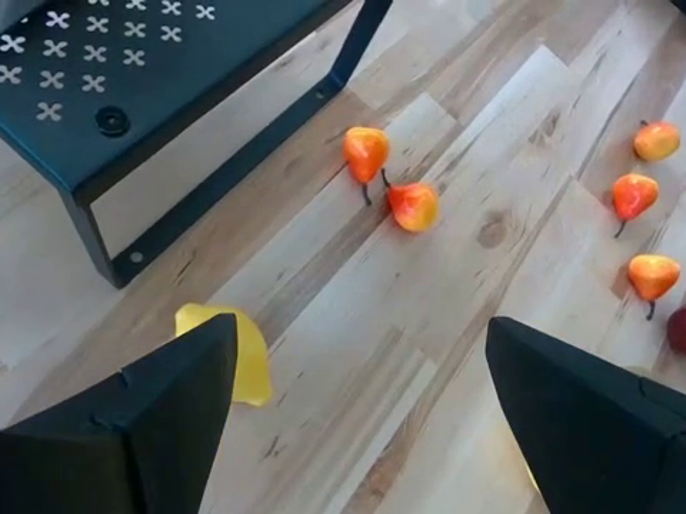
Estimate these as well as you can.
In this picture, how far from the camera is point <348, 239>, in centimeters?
~30.1 cm

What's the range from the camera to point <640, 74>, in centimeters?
~46.6 cm

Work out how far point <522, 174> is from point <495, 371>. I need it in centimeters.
~30.4 cm

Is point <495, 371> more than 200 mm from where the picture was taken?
no

